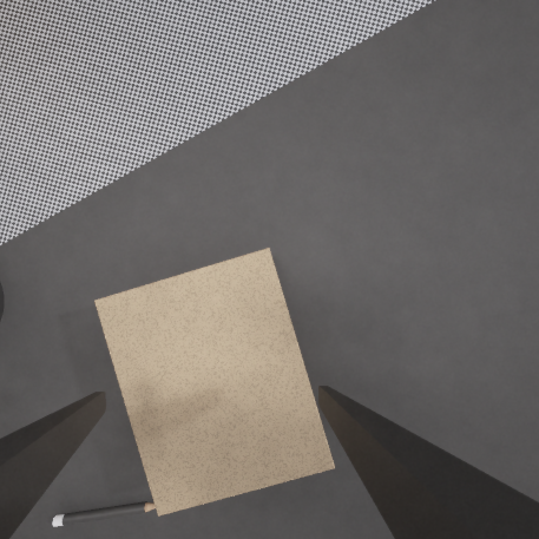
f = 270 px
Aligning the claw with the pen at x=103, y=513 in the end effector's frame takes 9.7 centimetres to the left and 13.6 centimetres down.
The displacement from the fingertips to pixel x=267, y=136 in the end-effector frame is 4.0 centimetres to the right, 17.8 centimetres up and 9.4 centimetres forward.
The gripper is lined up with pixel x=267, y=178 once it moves 4.0 centimetres to the right and 14.2 centimetres up.
